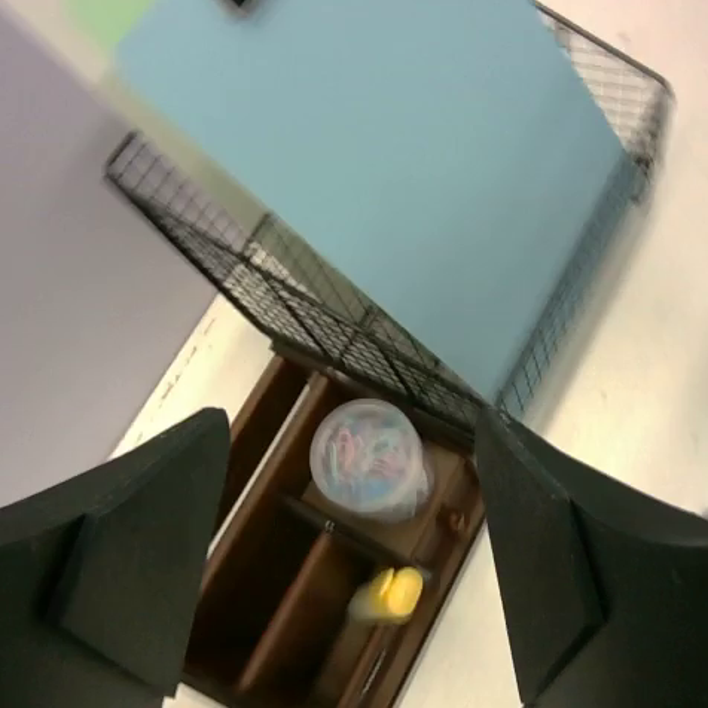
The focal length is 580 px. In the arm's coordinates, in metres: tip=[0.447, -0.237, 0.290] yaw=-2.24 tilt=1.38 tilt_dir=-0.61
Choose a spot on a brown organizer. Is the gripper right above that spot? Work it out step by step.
Brown organizer: pixel (274, 641)
Going straight down, the gripper lands at: (497, 569)
Offset right in the image: about -0.112 m
Offset up in the image: about -0.045 m
Image right, in the arm's axes = (cos(yaw), sin(yaw)) = (cos(-2.24), sin(-2.24)) = (-0.620, -0.784)
Image up, in the arm's axes = (-sin(yaw), cos(yaw)) = (0.784, -0.620)
Move = offset right * image right + offset up * image up = -0.112 * (-0.620, -0.784) + (-0.045) * (0.784, -0.620) = (0.034, 0.116) m
Target = tip + move = (0.447, -0.237) + (0.034, 0.116) = (0.481, -0.121) m
Distance to move = sqrt(0.034^2 + 0.116^2) = 0.121 m
Lined up (within 0.02 m)? 0.121 >= 0.02, so no
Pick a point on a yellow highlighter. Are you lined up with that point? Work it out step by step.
Yellow highlighter: pixel (387, 600)
Going straight down, the gripper lands at: (497, 569)
Offset right in the image: about -0.044 m
Offset up in the image: about -0.027 m
Image right, in the arm's axes = (cos(yaw), sin(yaw)) = (cos(-2.24), sin(-2.24)) = (-0.620, -0.784)
Image up, in the arm's axes = (-sin(yaw), cos(yaw)) = (0.784, -0.620)
Move = offset right * image right + offset up * image up = -0.044 * (-0.620, -0.784) + (-0.027) * (0.784, -0.620) = (0.006, 0.051) m
Target = tip + move = (0.447, -0.237) + (0.006, 0.051) = (0.453, -0.186) m
Distance to move = sqrt(0.006^2 + 0.051^2) = 0.051 m
Lined up (within 0.02 m)? 0.051 >= 0.02, so no
